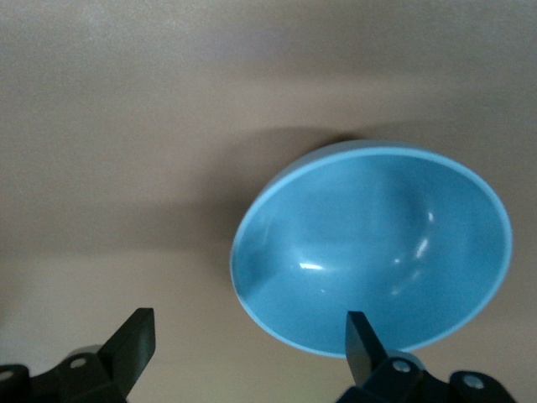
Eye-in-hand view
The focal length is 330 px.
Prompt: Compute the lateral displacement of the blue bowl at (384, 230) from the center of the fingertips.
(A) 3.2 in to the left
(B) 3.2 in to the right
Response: B

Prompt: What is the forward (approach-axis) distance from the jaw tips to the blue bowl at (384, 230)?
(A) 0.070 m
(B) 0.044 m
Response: B

